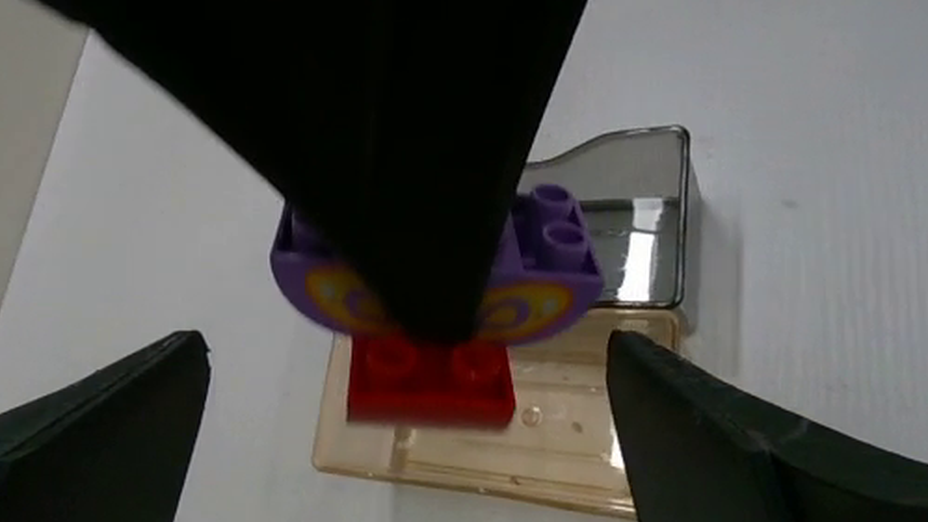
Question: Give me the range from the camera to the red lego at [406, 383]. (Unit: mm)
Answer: 134mm.

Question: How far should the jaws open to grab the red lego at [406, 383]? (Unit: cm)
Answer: The red lego at [406, 383]: about 1.4cm.

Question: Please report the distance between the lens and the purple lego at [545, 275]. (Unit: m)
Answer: 0.131m or so.

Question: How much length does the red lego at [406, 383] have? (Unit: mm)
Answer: 30mm, roughly.

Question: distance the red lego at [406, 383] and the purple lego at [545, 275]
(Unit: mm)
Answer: About 32mm.

